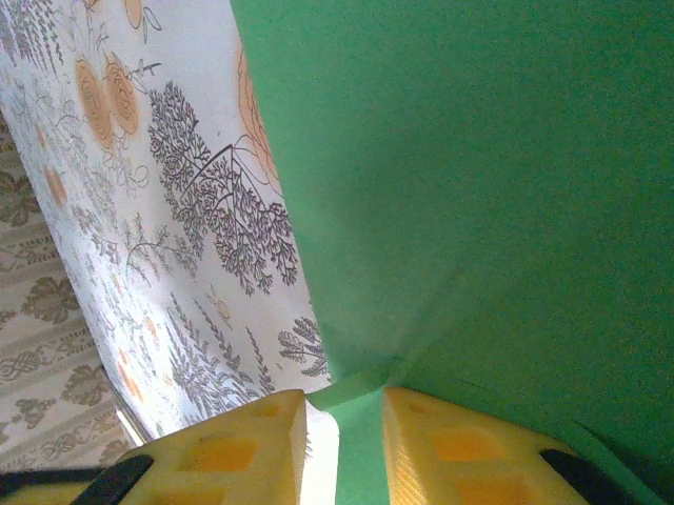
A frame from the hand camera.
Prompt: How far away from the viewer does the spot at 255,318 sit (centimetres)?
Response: 13.4cm

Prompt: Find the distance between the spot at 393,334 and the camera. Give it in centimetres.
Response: 8.4cm

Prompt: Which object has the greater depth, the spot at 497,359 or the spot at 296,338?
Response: the spot at 296,338

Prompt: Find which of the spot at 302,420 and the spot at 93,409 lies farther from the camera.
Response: the spot at 93,409

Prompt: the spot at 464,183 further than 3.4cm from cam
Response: yes

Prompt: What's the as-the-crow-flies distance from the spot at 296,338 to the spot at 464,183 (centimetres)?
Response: 7.4cm

